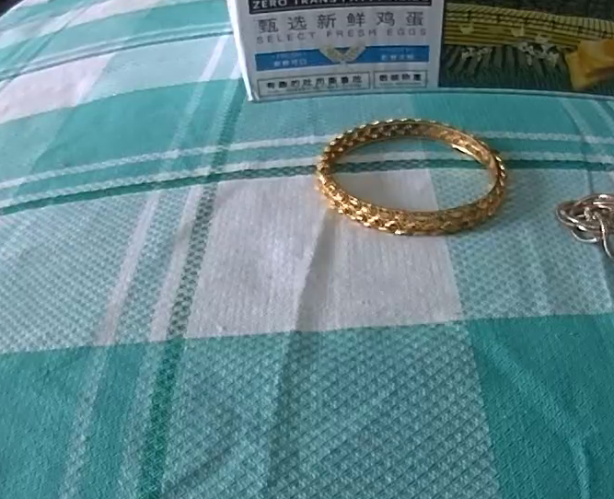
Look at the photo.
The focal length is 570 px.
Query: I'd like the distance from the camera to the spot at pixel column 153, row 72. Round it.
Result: 30 cm
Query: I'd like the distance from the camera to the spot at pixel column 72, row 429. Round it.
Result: 13 cm
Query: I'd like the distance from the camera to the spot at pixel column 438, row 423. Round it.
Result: 12 cm
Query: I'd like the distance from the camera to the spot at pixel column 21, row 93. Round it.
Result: 32 cm
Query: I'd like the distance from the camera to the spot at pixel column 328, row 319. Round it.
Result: 15 cm
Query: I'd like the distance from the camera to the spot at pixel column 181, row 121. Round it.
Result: 25 cm
